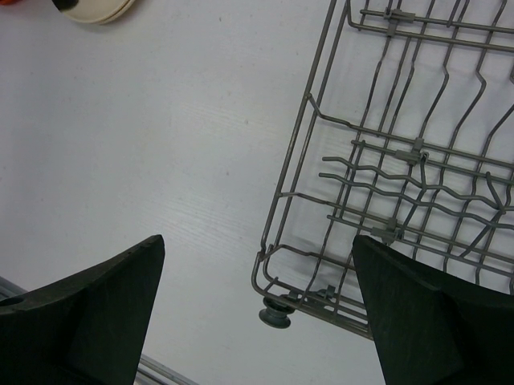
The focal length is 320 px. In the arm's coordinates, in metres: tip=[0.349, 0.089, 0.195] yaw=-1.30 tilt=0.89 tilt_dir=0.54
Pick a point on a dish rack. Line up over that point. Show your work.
Dish rack: at (402, 160)
Going straight down, the gripper lands at: (316, 217)
Offset right in the picture ~ 0.087 m
Offset up in the picture ~ 0.058 m
Picture right, in the arm's axes = (cos(yaw), sin(yaw)) = (cos(-1.30), sin(-1.30)) = (0.267, -0.964)
Picture up, in the arm's axes = (-sin(yaw), cos(yaw)) = (0.964, 0.267)
Move = offset right * picture right + offset up * picture up = 0.087 * (0.267, -0.964) + 0.058 * (0.964, 0.267) = (0.079, -0.068) m
Goal = tip + move = (0.349, 0.089) + (0.079, -0.068) = (0.428, 0.021) m
Distance to move = sqrt(0.079**2 + (-0.068)**2) = 0.104 m
Lined up already (within 0.02 m)? 0.104 >= 0.02, so no
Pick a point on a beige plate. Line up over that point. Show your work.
Beige plate: at (115, 16)
Going straight down, the gripper lands at: (316, 217)
Offset right in the picture ~ -0.254 m
Offset up in the picture ~ 0.258 m
Picture right, in the arm's axes = (cos(yaw), sin(yaw)) = (cos(-1.30), sin(-1.30)) = (0.267, -0.964)
Picture up, in the arm's axes = (-sin(yaw), cos(yaw)) = (0.964, 0.267)
Move = offset right * picture right + offset up * picture up = -0.254 * (0.267, -0.964) + 0.258 * (0.964, 0.267) = (0.181, 0.314) m
Goal = tip + move = (0.349, 0.089) + (0.181, 0.314) = (0.530, 0.403) m
Distance to move = sqrt(0.181**2 + 0.314**2) = 0.362 m
Lined up already (within 0.02 m)? 0.362 >= 0.02, so no
